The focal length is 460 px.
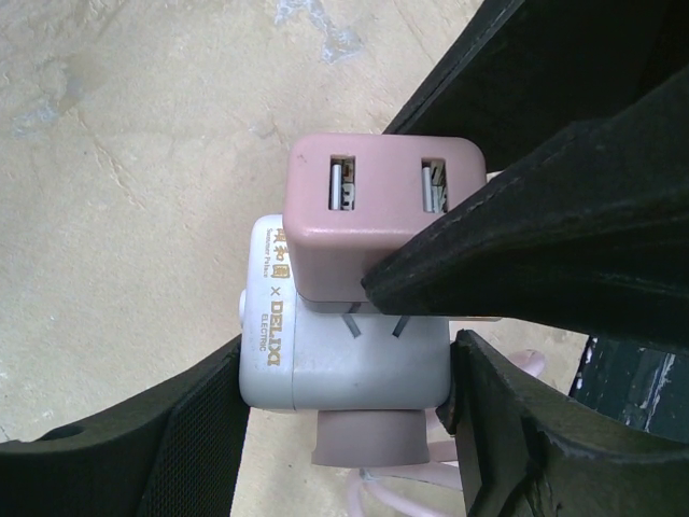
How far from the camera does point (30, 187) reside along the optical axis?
0.245m

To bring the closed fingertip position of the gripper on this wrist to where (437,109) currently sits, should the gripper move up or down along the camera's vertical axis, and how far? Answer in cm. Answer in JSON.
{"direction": "up", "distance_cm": 5.5}

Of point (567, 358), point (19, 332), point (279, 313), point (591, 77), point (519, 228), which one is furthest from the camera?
point (567, 358)

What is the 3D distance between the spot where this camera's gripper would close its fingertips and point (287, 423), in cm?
13.3

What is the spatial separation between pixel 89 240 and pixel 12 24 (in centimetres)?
11.8

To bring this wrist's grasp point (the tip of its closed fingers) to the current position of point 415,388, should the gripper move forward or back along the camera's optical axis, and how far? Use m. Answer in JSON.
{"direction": "back", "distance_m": 0.029}

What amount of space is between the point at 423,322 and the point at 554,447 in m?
0.056

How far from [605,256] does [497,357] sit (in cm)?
6.3

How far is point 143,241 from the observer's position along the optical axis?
0.253m

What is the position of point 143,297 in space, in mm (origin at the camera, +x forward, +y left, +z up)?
(250, 104, -21)

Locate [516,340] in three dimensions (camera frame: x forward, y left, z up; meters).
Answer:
(0.297, -0.114, -0.055)

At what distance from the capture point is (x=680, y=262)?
0.057m

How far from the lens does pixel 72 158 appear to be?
9.88 inches

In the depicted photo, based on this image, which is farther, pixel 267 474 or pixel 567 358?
pixel 567 358

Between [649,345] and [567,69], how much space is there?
5.1cm

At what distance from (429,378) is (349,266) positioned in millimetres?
45

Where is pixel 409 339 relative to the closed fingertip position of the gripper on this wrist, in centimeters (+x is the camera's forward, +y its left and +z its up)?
(-2.8, -1.2, 0.4)

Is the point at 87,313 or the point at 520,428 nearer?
the point at 520,428

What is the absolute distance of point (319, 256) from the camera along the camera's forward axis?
8.9cm

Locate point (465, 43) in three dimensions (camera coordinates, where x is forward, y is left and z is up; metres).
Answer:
(0.080, -0.022, 0.038)

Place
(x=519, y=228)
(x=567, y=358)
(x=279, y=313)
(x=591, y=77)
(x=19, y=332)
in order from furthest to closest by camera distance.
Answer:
(x=567, y=358), (x=19, y=332), (x=279, y=313), (x=591, y=77), (x=519, y=228)

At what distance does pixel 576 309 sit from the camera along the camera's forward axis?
0.081 metres

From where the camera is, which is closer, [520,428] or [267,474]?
[520,428]

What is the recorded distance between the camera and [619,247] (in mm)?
55

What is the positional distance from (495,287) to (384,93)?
0.245 metres

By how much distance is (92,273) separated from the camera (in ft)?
0.807

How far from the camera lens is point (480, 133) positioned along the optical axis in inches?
3.74
